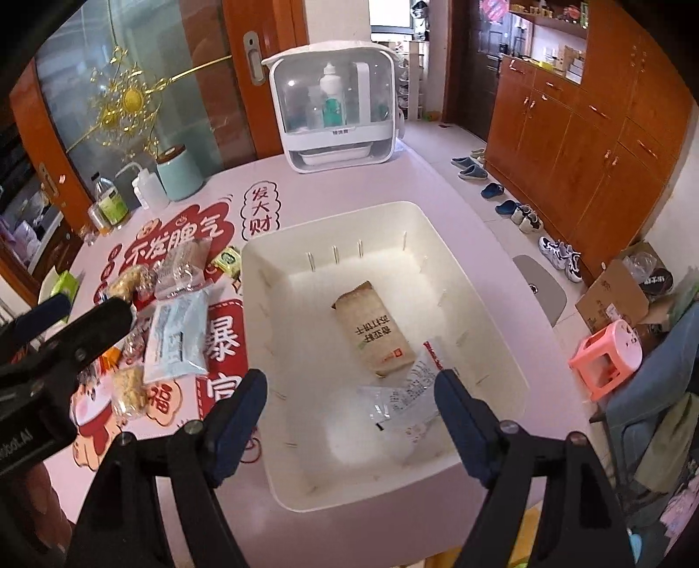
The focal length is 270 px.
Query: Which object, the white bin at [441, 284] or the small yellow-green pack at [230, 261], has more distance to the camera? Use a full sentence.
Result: Between the white bin at [441, 284] and the small yellow-green pack at [230, 261], the greater distance from the camera belongs to the small yellow-green pack.
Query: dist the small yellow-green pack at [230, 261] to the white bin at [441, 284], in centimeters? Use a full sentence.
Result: As the crow flies, the small yellow-green pack at [230, 261] to the white bin at [441, 284] is 32.1 centimeters.
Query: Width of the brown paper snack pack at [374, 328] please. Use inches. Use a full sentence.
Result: The brown paper snack pack at [374, 328] is approximately 2.3 inches in width.
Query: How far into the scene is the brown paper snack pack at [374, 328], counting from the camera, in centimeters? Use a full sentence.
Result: The range from the camera to the brown paper snack pack at [374, 328] is 31.9 centimeters.
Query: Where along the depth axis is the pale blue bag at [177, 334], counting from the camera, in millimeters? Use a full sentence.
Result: From the viewpoint of this photo, the pale blue bag at [177, 334] is 304 millimeters away.
